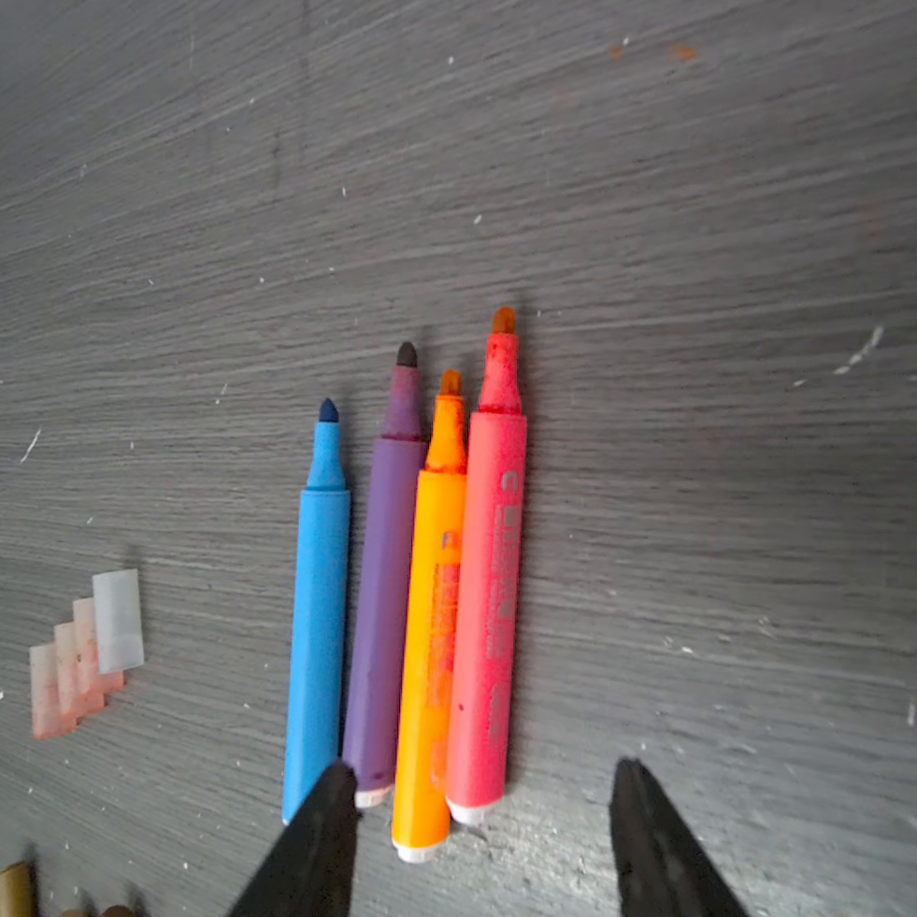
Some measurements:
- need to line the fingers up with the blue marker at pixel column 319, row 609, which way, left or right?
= left
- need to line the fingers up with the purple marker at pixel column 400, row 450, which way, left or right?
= left
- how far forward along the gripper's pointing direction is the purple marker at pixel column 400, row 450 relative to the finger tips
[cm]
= 9.1
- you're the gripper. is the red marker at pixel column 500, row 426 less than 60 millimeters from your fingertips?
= No
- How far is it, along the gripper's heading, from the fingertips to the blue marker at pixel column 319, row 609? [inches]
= 3.3
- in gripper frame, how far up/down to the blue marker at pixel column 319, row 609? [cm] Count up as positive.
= -4.0
